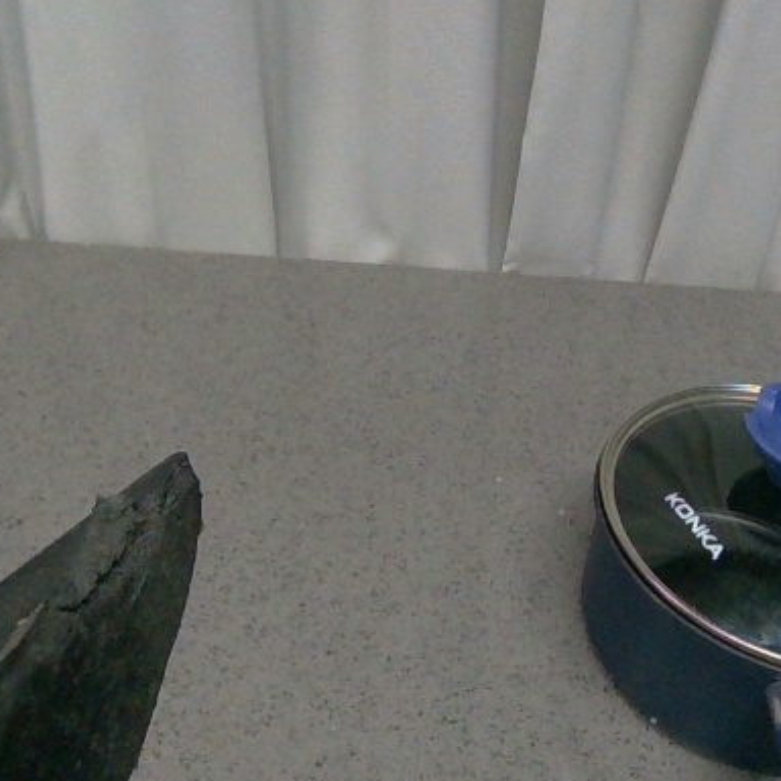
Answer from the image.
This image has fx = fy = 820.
(1) For the fingertips to meet the pot at <739, 603>, what sideways, vertical and forward/back shift is required?
Solution: The pot at <739, 603> is 0.103 m right, 0.186 m down and 0.147 m forward.
